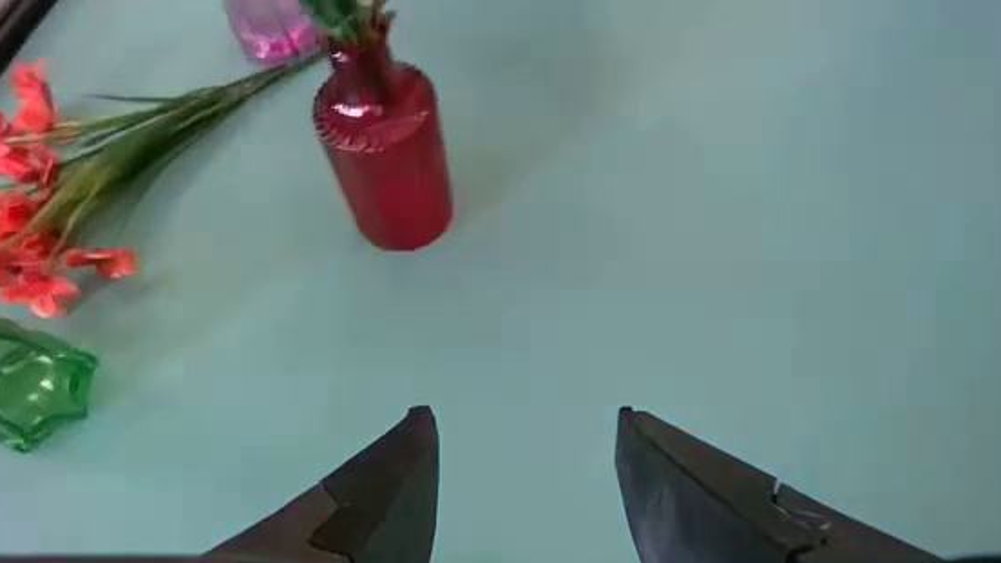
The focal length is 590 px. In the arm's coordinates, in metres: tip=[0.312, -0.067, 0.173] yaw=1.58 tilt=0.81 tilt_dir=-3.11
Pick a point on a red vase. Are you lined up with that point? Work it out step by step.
Red vase: pixel (382, 154)
Where the gripper would land if lowered vertically: (508, 546)
Gap right in the image ~ -0.055 m
Gap up in the image ~ 0.157 m
Image right, in the arm's axes = (cos(yaw), sin(yaw)) = (cos(1.58), sin(1.58)) = (-0.009, 1.000)
Image up, in the arm's axes = (-sin(yaw), cos(yaw)) = (-1.000, -0.009)
Move = gap right * image right + gap up * image up = -0.055 * (-0.009, 1.000) + 0.157 * (-1.000, -0.009) = (-0.157, -0.056) m
Target = tip + move = (0.312, -0.067) + (-0.157, -0.056) = (0.155, -0.123) m
Distance to move = sqrt((-0.157)**2 + (-0.056)**2) = 0.167 m
Lined up (within 0.02 m)? 0.167 >= 0.02, so no
